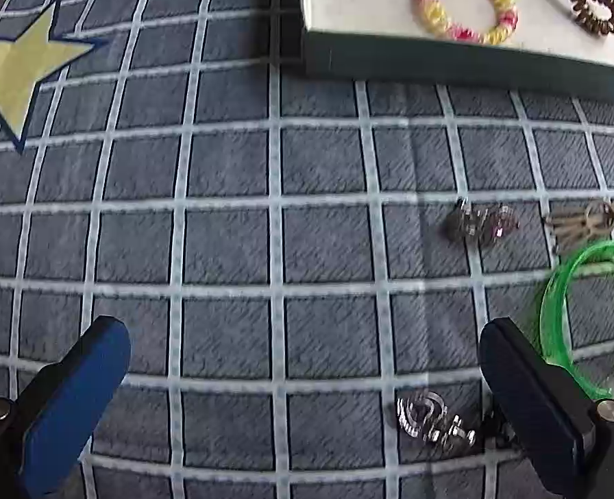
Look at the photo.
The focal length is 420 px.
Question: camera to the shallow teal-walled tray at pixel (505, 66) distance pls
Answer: 178 mm.

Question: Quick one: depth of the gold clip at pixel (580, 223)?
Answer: 177 mm.

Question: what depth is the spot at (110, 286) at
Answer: 175 mm.

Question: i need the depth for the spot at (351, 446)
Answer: 157 mm.

